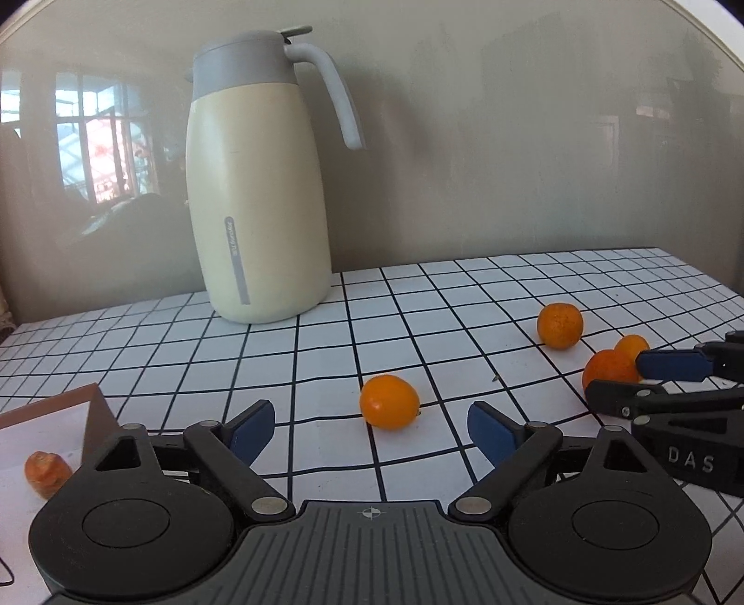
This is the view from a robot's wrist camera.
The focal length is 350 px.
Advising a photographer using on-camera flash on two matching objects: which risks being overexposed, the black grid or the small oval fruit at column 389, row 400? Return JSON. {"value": "the small oval fruit"}
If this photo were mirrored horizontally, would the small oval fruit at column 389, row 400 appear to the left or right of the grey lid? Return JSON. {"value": "left"}
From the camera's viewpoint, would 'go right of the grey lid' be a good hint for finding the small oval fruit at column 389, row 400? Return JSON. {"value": "yes"}
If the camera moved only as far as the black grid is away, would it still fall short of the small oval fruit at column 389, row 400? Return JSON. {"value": "no"}
